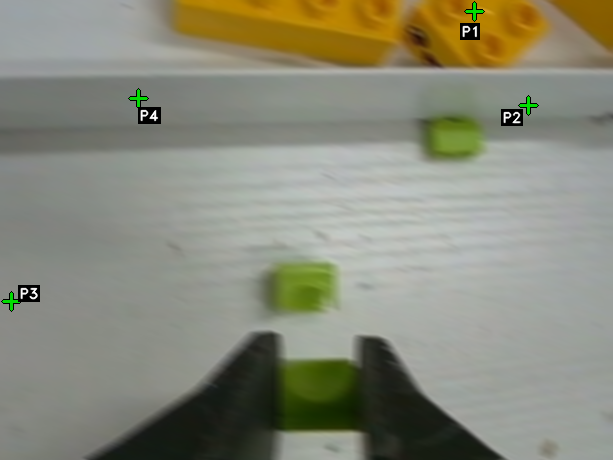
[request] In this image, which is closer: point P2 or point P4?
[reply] Point P4.
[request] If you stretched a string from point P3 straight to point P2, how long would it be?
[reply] Approx. 161 mm.
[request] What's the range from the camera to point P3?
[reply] Approx. 195 mm.
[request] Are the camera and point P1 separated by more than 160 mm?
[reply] Yes.
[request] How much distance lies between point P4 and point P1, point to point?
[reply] Approx. 101 mm.
